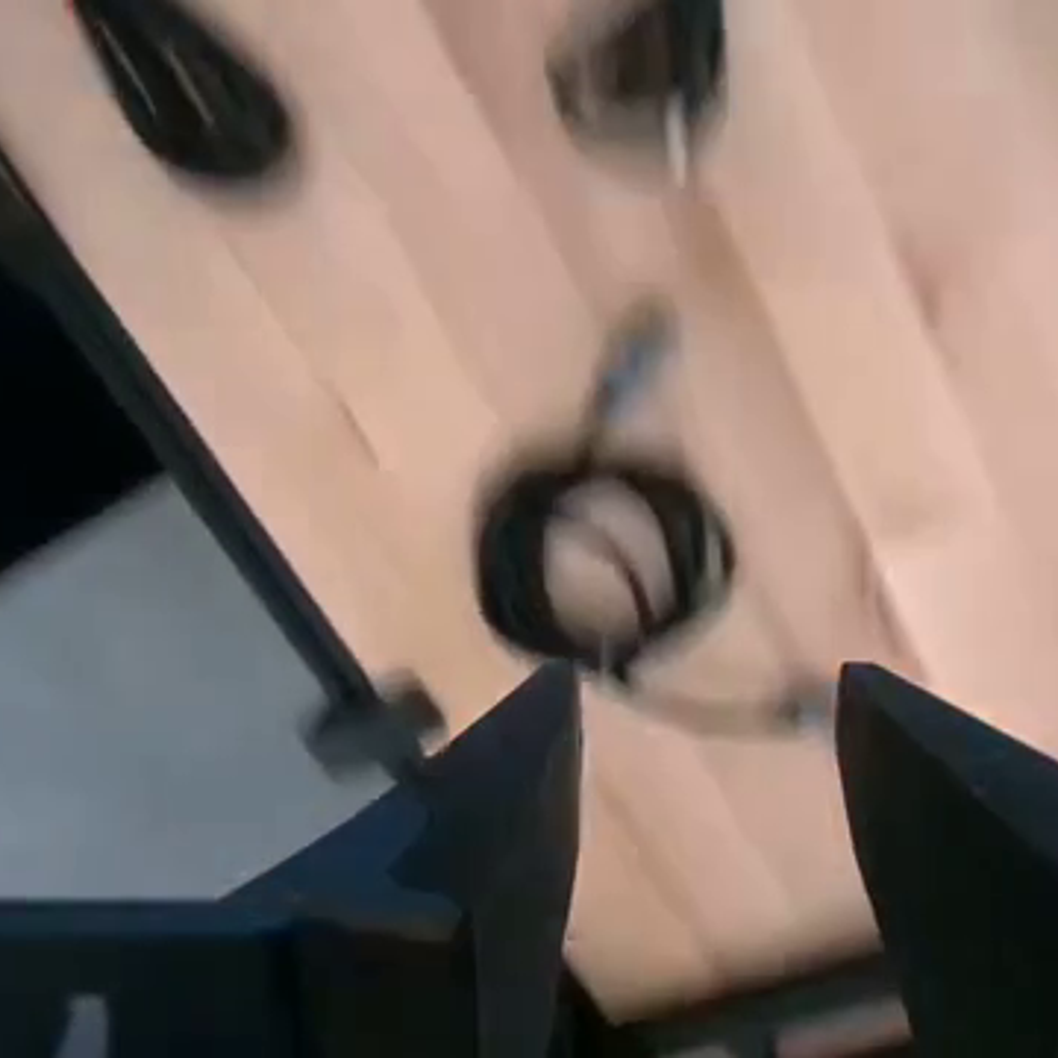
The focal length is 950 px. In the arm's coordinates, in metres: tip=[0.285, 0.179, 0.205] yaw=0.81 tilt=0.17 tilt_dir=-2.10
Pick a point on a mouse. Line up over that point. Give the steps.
Mouse: at (198, 101)
Going straight down, the gripper lands at: (775, 337)
Gap right in the image ≈ -0.177 m
Gap up in the image ≈ 0.069 m
Image right, in the arm's axes = (cos(yaw), sin(yaw)) = (cos(0.81), sin(0.81)) = (0.689, 0.724)
Image up, in the arm's axes = (-sin(yaw), cos(yaw)) = (-0.724, 0.689)
Move = gap right × image right + gap up × image up = -0.177 × (0.689, 0.724) + 0.069 × (-0.724, 0.689) = (-0.172, -0.081) m
Goal = tip + move = (0.285, 0.179) + (-0.172, -0.081) = (0.113, 0.098) m
Length of the move = √((-0.172)² + (-0.081)²) = 0.190 m
Lined up before moving (within 0.02 m)? 0.190 ≥ 0.02, so no
